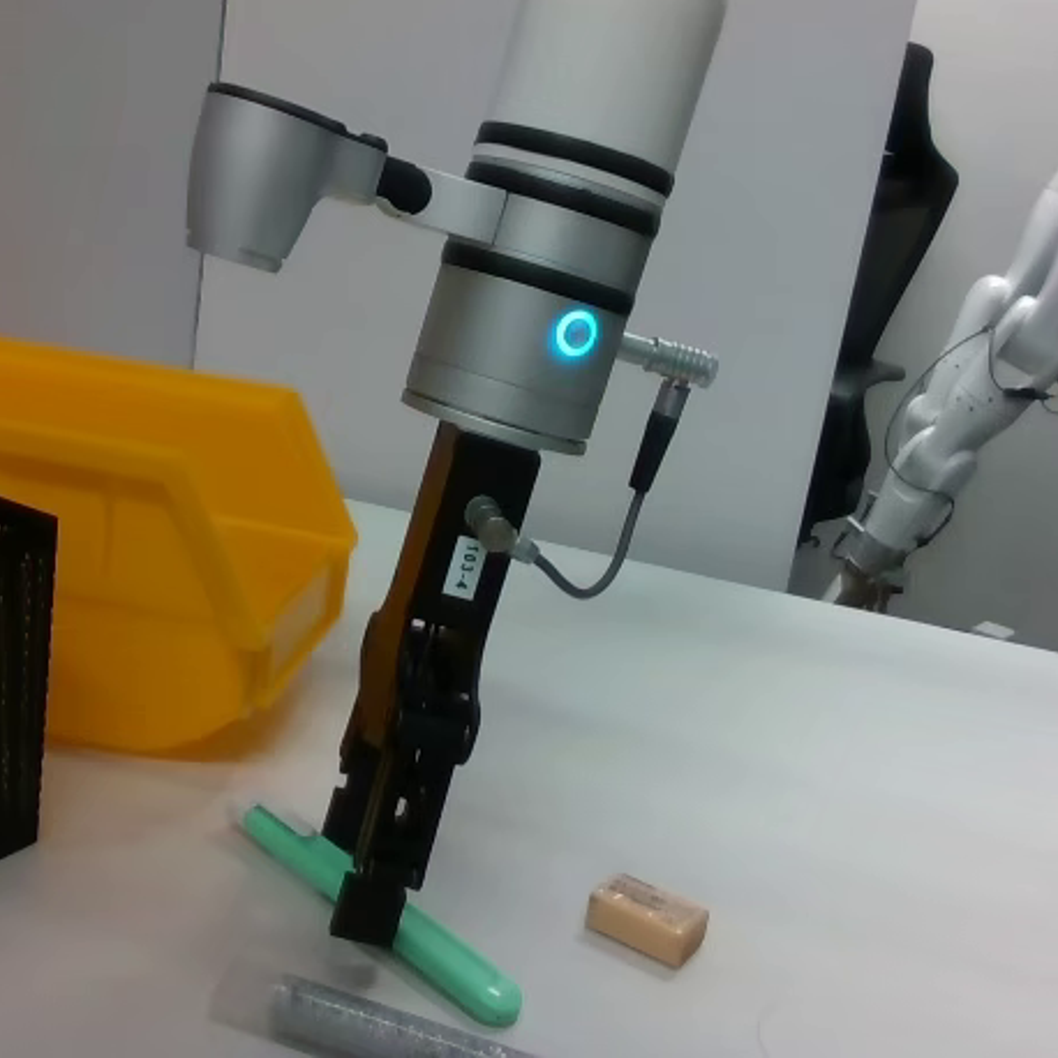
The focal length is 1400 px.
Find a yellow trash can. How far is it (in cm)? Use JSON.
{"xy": [146, 574], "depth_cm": 48.9}
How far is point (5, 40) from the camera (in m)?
0.67
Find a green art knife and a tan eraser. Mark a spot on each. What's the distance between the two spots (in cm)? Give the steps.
Green art knife: pixel (458, 969), depth ≈ 40.2 cm
Tan eraser: pixel (645, 920), depth ≈ 43.4 cm
Gap across the image ≈ 5.9 cm
Depth gap = 43.4 - 40.2 = 3.2 cm
Straight-line distance = √(gap across the image² + depth gap²) = √(5.9² + 3.2²) = 6.7 cm
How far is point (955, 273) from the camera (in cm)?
253.5
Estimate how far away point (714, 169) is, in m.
0.82
